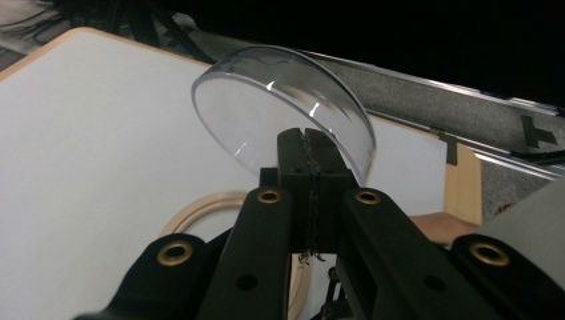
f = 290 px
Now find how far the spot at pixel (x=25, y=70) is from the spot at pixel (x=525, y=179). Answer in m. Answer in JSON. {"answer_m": 1.557}
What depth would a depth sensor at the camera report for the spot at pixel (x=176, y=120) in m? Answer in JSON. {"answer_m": 0.319}
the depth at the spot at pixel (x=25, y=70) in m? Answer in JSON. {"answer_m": 0.354}
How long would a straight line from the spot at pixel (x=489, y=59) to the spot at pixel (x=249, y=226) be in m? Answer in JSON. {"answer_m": 1.352}
